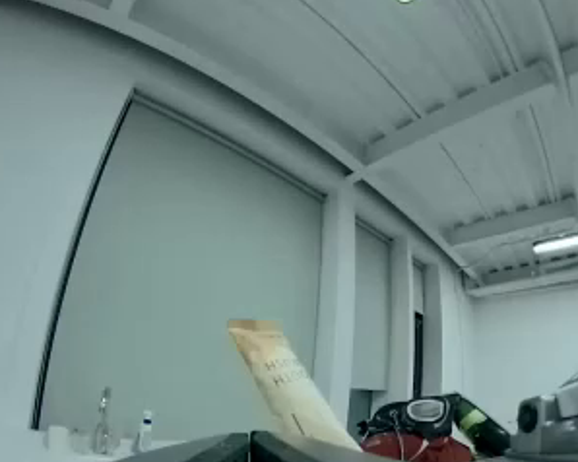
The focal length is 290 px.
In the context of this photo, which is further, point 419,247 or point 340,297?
point 419,247

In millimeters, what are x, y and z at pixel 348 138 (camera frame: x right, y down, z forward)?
(436, -684, 2197)

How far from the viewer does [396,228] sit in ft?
9.166

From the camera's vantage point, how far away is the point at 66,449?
589 millimetres

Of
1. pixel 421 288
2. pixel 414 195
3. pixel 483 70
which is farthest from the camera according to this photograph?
pixel 421 288

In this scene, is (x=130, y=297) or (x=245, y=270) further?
(x=245, y=270)

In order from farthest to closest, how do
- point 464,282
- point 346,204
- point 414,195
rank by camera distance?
point 464,282 → point 414,195 → point 346,204

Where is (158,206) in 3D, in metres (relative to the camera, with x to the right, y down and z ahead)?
(-0.651, -0.141, 1.405)

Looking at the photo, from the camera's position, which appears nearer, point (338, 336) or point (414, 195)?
point (338, 336)

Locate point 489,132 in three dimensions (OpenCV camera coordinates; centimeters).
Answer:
(147.5, -77.4, 202.1)

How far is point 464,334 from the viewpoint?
3.464 meters

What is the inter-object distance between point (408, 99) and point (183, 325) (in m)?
1.948

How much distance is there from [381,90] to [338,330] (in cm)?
156.7

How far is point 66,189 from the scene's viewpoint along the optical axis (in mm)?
989

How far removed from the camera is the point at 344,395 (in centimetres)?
164.7

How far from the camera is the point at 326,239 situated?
2174 mm

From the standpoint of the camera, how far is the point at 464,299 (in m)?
3.772

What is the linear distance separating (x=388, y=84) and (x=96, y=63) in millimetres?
1661

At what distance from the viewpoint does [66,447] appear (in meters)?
0.593

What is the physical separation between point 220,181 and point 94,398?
1.334 metres

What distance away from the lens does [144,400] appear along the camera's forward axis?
100.8cm

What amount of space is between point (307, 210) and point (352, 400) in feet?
5.115

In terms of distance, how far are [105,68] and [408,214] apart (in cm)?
256.0
